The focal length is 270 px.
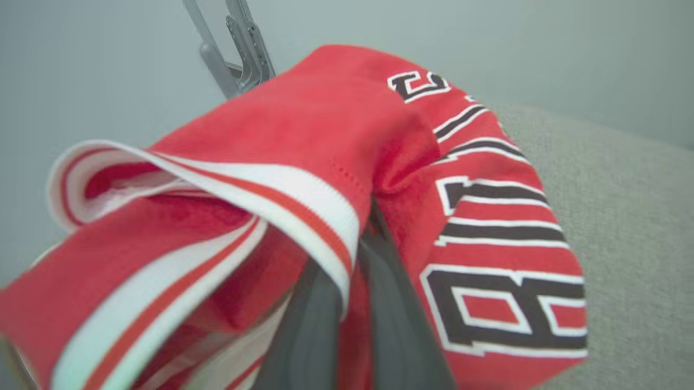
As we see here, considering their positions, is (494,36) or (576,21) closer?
(576,21)

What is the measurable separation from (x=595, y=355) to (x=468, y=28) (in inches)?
19.62

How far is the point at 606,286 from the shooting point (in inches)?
5.61

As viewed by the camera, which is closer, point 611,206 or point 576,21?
point 611,206

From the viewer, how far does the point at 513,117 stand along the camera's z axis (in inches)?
8.88

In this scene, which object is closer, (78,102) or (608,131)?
(608,131)

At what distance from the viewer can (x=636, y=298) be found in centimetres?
13.7

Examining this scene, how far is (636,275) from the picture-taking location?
0.471ft

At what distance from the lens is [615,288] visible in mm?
141

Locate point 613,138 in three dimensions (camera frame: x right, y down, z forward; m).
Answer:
(0.217, -0.040, 0.207)

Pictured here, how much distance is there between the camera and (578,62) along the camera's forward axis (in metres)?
0.408

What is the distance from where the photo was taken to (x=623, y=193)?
17.4 cm

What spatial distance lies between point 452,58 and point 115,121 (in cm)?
67.2

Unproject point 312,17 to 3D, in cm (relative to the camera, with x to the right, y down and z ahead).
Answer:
(-7.8, -38.6, 59.2)

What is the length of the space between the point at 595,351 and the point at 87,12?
2.336 ft

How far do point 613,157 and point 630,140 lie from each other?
0.035 m

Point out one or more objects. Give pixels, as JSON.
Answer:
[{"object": "garment", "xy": [325, 141]}]

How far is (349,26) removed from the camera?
22.20 inches
